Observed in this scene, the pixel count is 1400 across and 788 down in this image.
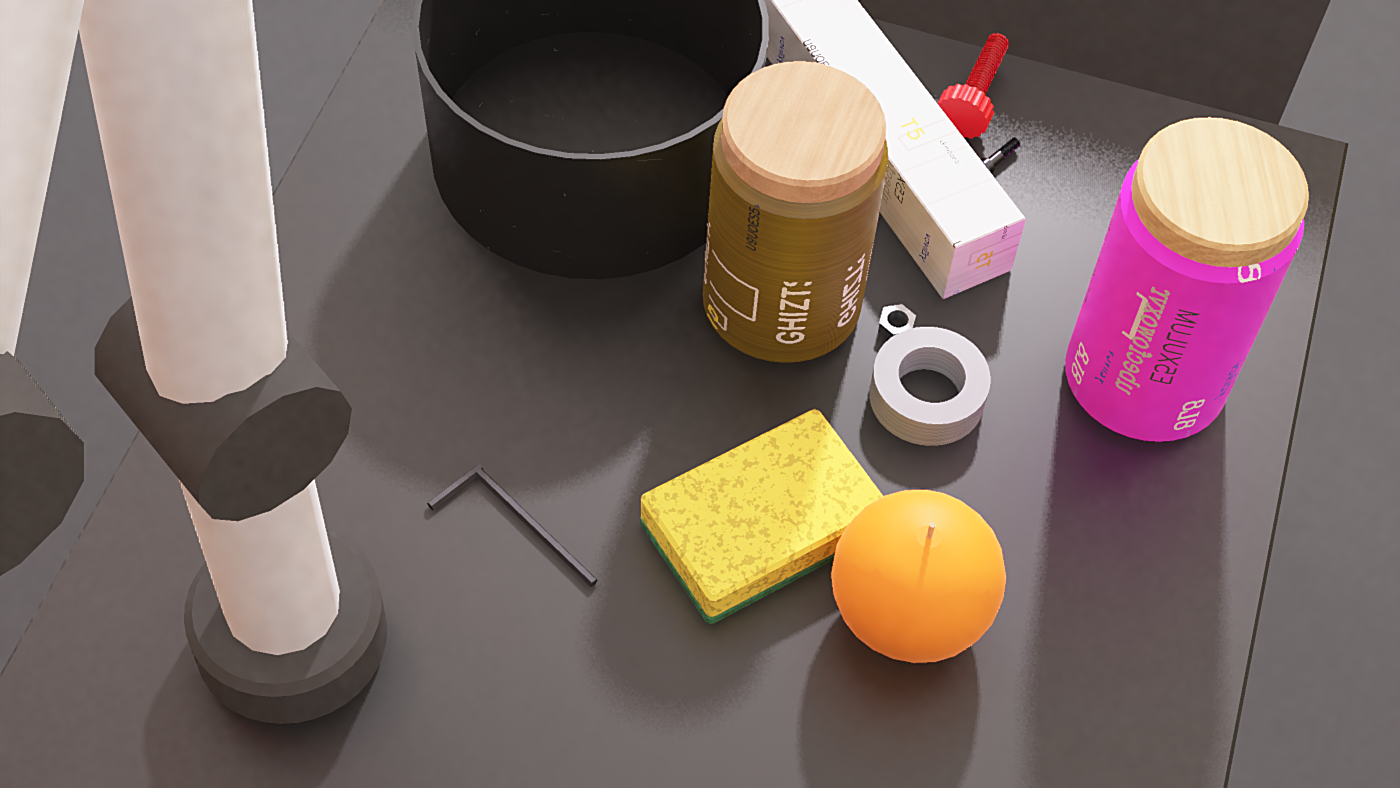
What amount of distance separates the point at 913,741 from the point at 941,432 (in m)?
0.153

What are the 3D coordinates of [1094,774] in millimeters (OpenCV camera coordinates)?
(169, 163, 874)

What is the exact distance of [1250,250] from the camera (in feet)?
2.771

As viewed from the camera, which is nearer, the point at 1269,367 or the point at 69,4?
the point at 69,4

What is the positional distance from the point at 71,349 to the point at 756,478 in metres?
1.170

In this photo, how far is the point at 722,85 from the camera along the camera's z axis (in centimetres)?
107.3

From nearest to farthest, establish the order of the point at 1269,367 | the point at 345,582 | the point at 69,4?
1. the point at 69,4
2. the point at 345,582
3. the point at 1269,367

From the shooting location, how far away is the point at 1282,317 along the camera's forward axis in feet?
3.322

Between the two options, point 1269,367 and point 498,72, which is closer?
point 1269,367

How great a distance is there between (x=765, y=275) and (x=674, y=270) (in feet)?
0.326

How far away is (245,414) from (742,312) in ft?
1.057

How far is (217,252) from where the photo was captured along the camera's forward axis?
0.633m

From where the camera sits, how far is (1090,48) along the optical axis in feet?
5.150

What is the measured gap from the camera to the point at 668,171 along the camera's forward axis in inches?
37.38

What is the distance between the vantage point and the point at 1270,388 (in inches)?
38.93

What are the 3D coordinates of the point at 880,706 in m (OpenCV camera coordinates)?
(0.079, 0.136, 0.888)

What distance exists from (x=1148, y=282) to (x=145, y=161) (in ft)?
1.482

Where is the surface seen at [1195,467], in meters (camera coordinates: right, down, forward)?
(0.234, 0.035, 0.962)

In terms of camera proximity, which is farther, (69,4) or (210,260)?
(210,260)

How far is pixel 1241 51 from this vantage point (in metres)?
1.525

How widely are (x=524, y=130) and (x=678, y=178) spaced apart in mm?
129

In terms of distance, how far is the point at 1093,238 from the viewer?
1035 millimetres

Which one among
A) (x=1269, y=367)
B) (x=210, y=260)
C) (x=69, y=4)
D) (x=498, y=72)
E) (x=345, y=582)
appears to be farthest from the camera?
(x=498, y=72)
